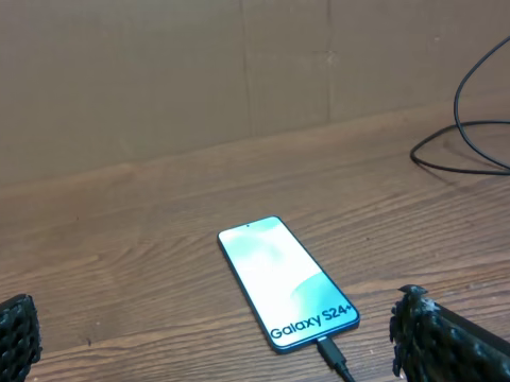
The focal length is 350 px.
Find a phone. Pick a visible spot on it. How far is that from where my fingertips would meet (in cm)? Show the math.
Where the fingertips would meet: at (202, 313), depth: about 9.5 cm
Phone: at (305, 311), depth: about 28.3 cm
Ahead = object depth - fingertip depth = 28.3 - 9.5 = 18.8 cm
Right of the fingertips: about 8.2 cm
Down from the fingertips: about 6.5 cm
Total distance = sqrt(ahead^2 + right^2 + down^2) = sqrt(18.8^2 + 8.2^2 + 6.5^2) = 21.5 cm
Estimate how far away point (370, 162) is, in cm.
49.1
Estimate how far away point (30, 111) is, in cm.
56.9
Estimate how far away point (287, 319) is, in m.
0.279
